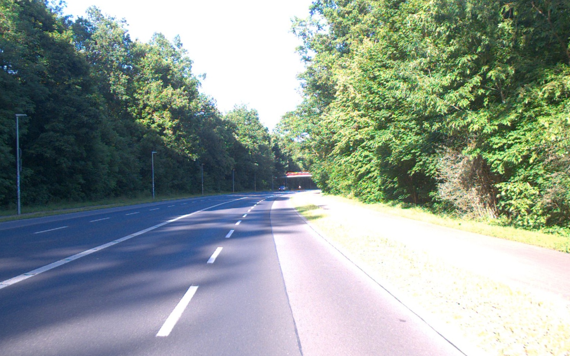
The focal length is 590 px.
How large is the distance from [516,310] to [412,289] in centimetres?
198

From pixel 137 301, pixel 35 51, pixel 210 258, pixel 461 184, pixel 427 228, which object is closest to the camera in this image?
pixel 137 301

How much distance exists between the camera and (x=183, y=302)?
799 centimetres

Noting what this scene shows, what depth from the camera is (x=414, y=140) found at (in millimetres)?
27507

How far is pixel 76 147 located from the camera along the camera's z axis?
43767mm

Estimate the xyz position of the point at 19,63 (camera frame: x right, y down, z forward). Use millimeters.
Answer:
(-15306, -6309, 33489)

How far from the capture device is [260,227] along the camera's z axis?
23609 mm

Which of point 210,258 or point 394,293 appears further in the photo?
point 210,258

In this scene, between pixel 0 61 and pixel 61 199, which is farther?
pixel 61 199

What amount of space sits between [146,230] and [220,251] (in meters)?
7.41

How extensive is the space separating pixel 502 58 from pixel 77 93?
30675mm

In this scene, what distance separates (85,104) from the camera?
41529 millimetres

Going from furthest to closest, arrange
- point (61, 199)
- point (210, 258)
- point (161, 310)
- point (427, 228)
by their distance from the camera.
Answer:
point (61, 199), point (427, 228), point (210, 258), point (161, 310)

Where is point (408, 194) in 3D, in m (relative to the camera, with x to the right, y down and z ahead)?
(7.70, 0.99, 36.71)

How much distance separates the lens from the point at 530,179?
19552 mm

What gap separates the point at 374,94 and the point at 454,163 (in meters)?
7.61

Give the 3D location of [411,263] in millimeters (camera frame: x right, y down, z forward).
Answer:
(2637, 1693, 12224)

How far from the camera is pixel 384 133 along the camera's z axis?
31.0 m

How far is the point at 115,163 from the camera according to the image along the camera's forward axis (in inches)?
2196

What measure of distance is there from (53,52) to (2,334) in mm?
37299

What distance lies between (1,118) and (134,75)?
37.4 metres

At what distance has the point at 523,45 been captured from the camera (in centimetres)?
2078

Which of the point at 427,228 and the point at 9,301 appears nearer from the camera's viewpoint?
the point at 9,301
